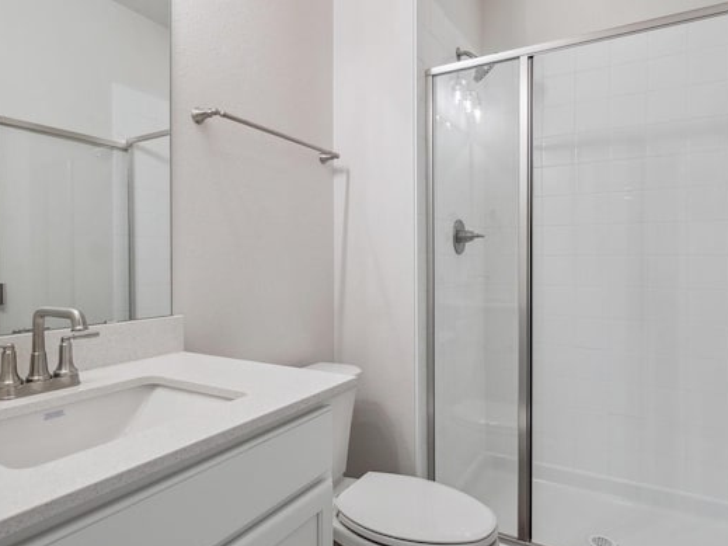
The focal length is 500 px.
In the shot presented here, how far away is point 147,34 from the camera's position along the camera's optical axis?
1.24 meters

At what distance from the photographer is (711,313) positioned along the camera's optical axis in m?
2.12

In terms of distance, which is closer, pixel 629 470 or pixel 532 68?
pixel 532 68

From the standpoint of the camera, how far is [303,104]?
1.82 metres

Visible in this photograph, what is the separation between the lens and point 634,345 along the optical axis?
2270 mm

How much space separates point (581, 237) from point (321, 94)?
1.36 meters

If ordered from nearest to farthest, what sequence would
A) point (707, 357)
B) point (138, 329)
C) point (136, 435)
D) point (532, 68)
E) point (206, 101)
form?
point (136, 435) < point (138, 329) < point (206, 101) < point (532, 68) < point (707, 357)

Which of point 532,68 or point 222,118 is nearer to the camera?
point 222,118

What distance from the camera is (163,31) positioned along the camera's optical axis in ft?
4.19

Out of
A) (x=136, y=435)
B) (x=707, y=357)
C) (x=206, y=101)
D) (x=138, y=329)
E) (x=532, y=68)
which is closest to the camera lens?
(x=136, y=435)

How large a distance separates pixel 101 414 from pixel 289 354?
2.71 ft

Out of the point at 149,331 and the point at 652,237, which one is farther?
the point at 652,237

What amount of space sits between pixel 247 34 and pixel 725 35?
1914 mm

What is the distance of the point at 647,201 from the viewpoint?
223 cm

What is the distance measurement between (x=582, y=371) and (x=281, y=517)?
1910 millimetres

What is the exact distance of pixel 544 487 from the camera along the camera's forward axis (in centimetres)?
228

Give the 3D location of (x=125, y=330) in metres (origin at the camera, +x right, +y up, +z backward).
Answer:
(-0.57, -0.14, -1.16)

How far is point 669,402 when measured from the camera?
2208mm

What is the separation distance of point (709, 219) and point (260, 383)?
80.6 inches

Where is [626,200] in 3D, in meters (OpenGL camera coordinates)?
(1.17, 0.33, -2.26)

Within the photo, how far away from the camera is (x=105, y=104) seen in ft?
3.74

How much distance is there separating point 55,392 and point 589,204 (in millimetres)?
2221

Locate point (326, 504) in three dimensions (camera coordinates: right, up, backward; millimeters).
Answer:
(-77, -460, -989)
